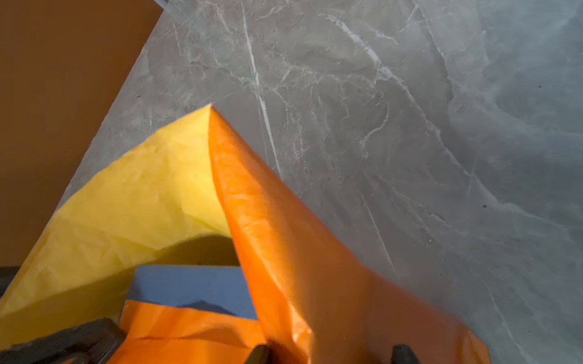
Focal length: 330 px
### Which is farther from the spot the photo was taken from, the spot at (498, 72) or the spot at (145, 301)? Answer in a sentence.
Of the spot at (498, 72) and the spot at (145, 301), the more remote from the camera is the spot at (498, 72).

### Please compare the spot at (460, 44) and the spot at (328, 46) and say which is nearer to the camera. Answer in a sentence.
Looking at the spot at (460, 44) and the spot at (328, 46), what sits nearer the lens is the spot at (460, 44).

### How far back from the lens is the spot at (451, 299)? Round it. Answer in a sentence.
The z-distance from the camera to the spot at (451, 299) is 0.19 metres.

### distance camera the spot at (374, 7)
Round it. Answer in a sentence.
The picture puts the spot at (374, 7) at a depth of 0.32 metres.

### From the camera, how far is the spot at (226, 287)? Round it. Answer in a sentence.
From the look of it, the spot at (226, 287) is 0.13 metres from the camera.

